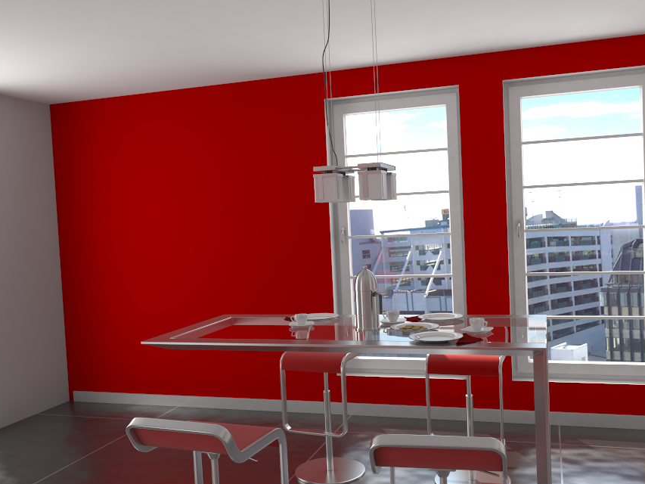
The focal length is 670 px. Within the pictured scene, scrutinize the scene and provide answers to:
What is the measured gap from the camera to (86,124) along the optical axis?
5738 mm

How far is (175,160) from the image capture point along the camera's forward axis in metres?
5.48

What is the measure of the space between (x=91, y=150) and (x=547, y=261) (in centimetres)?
380

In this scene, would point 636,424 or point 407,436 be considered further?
point 636,424

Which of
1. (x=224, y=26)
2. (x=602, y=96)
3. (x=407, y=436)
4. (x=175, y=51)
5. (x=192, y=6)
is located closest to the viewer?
(x=407, y=436)

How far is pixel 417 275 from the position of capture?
16.4 ft

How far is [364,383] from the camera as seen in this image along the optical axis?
16.6 feet

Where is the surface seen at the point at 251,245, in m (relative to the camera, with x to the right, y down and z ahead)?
(-0.56, 0.03, 5.31)

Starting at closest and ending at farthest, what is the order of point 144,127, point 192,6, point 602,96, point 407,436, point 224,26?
point 407,436 < point 192,6 < point 224,26 < point 602,96 < point 144,127

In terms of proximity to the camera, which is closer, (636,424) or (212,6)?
(212,6)

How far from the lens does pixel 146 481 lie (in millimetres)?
3958

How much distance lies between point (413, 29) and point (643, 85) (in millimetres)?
1669

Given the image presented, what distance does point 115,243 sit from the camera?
18.7 feet

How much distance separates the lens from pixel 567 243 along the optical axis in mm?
4669

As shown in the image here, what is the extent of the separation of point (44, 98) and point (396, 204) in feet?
9.98

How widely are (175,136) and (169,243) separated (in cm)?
88

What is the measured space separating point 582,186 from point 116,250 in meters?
3.74

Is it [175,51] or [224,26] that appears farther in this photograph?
[175,51]

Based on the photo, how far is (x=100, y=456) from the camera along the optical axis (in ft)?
14.6

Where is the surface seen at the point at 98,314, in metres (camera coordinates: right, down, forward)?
(-1.93, 0.63, 5.80)

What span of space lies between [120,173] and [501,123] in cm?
311

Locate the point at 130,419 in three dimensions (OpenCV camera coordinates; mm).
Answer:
(-1510, 1395, 5265)

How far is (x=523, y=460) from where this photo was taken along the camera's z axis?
3.99 meters
